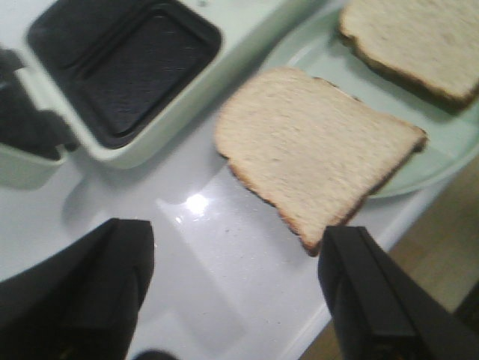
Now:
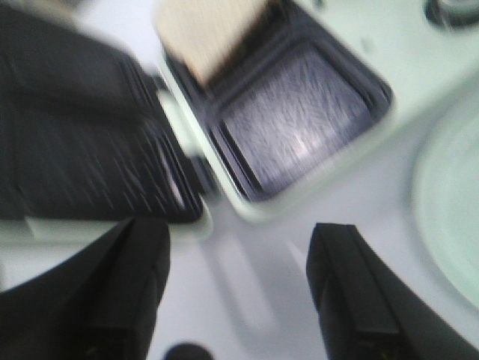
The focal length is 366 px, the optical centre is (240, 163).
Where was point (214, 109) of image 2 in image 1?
[72, 79]
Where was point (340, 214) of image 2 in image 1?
[200, 160]
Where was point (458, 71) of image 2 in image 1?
[270, 15]
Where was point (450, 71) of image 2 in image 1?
[264, 14]
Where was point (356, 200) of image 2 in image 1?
[213, 145]
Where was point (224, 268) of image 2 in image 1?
hidden
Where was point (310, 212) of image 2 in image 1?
[175, 165]
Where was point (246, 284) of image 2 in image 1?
hidden
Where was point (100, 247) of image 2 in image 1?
on the gripper
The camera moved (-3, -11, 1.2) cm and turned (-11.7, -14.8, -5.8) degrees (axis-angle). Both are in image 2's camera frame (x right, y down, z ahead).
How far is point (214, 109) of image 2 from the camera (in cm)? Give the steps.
Same point in image 1: (72, 79)
Lens distortion: small
Without the rotation = (72, 79) rotated by (11.7, 14.8, 5.8) degrees = (181, -7)
Shift in y = -7 - 109 = -116 px
Pixels from centre = -7 - 163 = -170 px
Depth = (focal length * move down - pixels from centre * move ahead) / shift = (366 * (-11) - (-170) * 1.2) / (-116) = (-4026 - (-204)) / (-116) = -3822 / (-116) = 32.9 cm
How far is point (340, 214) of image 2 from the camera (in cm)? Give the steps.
Same point in image 1: (200, 160)
Lens distortion: small
Without the rotation = (200, 160) rotated by (11.7, 14.8, 5.8) degrees = (300, 84)
Shift in y = 84 - 214 = -130 px
Pixels from centre = 84 - 163 = -79 px
Depth = (focal length * move down - pixels from centre * move ahead) / shift = (366 * (-11) - (-79) * 1.2) / (-130) = (-4026 - (-94.8)) / (-130) = -3931.2 / (-130) = 30.2 cm
